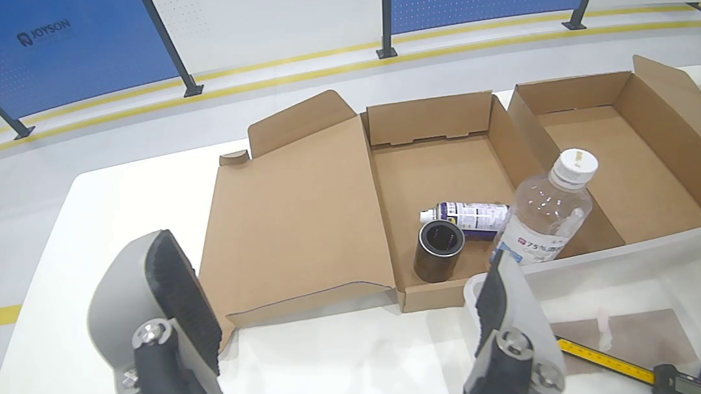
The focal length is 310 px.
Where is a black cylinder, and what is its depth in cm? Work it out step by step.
Location: (437, 250)
Opposite edges: (416, 247), (460, 256)
Apparent span = √((460 − 416)² + (256 − 247)²) = 45 px
True span ≈ 4.8 cm
Depth = focal length × true span / apparent span = 310 × 4.8 / 45 = 33.1 cm
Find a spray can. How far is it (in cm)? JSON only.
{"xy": [469, 216], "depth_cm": 39.8}
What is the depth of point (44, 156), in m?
2.128
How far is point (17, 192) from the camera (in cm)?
193.6
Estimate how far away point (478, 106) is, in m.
0.501
